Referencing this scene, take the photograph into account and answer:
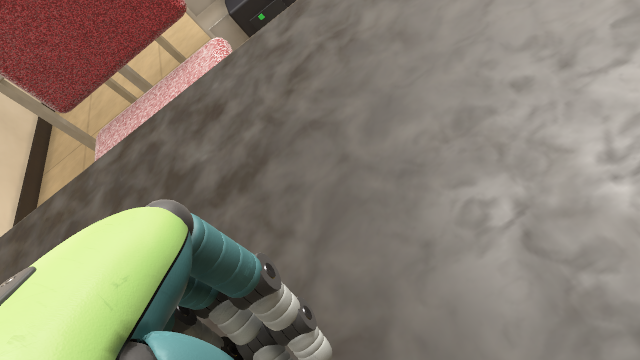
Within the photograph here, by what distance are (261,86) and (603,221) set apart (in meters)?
0.386

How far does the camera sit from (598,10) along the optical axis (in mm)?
354

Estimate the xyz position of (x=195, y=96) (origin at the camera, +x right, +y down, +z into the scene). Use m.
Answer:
(-0.166, -0.111, 0.626)

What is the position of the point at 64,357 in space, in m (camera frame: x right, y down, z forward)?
(-0.042, 0.029, 0.078)

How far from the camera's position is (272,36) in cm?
59.8

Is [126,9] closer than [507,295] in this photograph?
No

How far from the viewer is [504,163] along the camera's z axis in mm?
331

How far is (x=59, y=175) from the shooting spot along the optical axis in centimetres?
269.0

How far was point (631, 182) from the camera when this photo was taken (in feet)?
0.919

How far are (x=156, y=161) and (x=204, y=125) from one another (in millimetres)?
80

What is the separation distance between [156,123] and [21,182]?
8.252ft

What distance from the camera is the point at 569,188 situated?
0.298 metres

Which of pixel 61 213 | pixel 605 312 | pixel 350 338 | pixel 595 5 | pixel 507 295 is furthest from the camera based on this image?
pixel 61 213

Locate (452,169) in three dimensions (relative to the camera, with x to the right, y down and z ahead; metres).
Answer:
(0.099, -0.008, 0.352)

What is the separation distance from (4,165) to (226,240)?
3.046 meters

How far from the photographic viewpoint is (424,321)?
0.305m

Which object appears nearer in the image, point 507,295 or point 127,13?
point 507,295

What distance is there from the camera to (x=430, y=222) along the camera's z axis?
0.339 metres

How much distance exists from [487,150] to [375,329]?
15.2 centimetres

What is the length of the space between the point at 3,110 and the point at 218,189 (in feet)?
10.038

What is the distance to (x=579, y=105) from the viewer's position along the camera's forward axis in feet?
1.061

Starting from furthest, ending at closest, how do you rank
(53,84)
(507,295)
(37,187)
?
(37,187), (53,84), (507,295)
